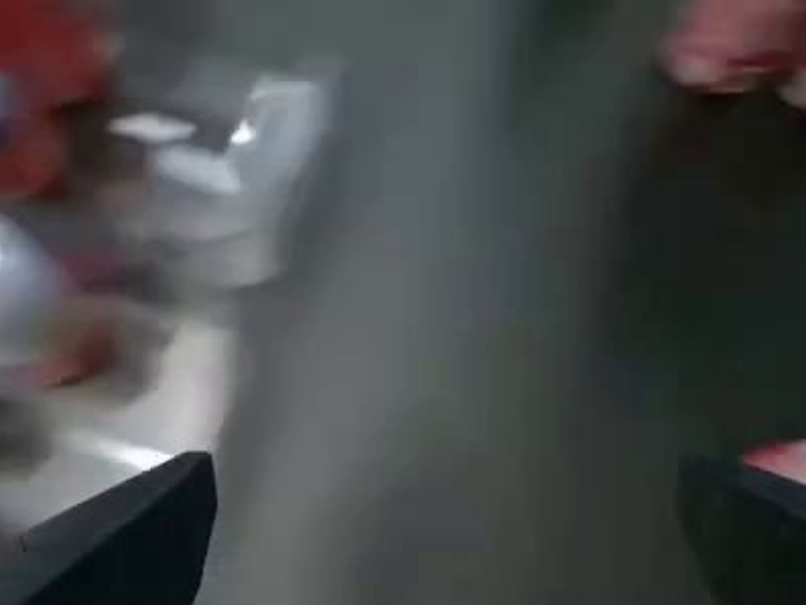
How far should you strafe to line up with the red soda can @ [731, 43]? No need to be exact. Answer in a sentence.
The lateral move that lines the hand up with the red soda can @ [731, 43] is 0.20 m right.

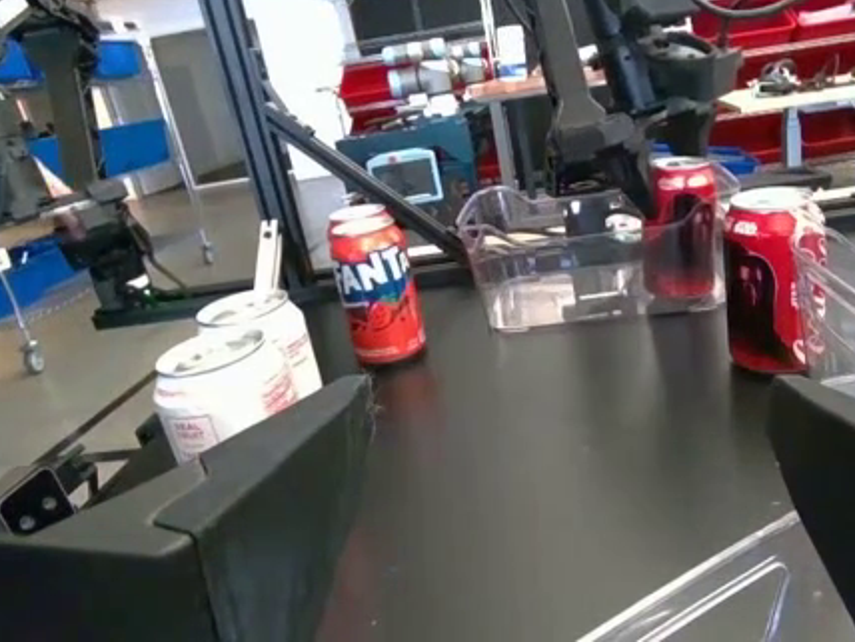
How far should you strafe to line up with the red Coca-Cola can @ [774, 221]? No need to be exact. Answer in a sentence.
The lateral move that lines the hand up with the red Coca-Cola can @ [774, 221] is 0.16 m right.

